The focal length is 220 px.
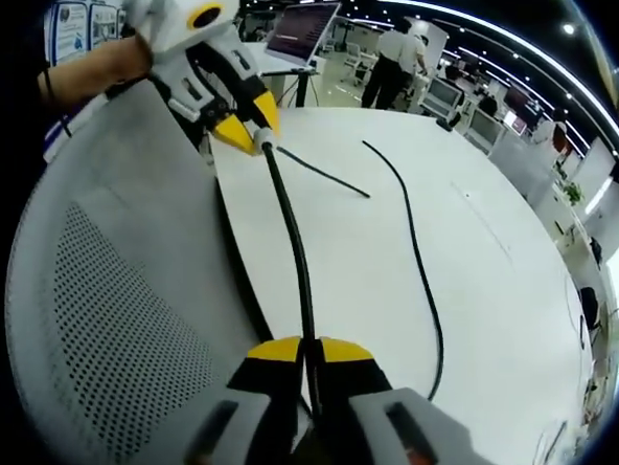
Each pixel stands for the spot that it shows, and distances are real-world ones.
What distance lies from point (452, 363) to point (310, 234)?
29.3 cm

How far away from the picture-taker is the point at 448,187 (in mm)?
493

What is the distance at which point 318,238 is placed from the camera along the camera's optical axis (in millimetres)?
325

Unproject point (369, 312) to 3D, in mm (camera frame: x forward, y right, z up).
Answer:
(265, 78, -103)

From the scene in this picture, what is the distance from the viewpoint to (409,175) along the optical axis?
483 mm

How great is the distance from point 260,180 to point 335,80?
175.69 inches

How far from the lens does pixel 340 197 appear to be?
38.8 centimetres

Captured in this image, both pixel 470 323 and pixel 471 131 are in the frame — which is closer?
pixel 470 323

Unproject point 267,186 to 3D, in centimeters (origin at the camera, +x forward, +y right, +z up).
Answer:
(37.7, -7.4, 8.0)

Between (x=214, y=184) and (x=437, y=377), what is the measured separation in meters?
0.476

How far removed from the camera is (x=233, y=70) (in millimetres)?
145

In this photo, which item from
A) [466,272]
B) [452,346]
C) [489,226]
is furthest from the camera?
[489,226]

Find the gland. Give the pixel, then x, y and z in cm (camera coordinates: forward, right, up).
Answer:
(260, 142), at (17.0, -4.0, 7.4)

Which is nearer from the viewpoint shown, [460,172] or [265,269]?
[265,269]

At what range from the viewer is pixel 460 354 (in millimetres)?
235

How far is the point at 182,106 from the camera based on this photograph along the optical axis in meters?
0.132

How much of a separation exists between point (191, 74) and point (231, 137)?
0.069 metres

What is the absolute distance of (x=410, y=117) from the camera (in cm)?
80.4

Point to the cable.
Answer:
[296, 247]
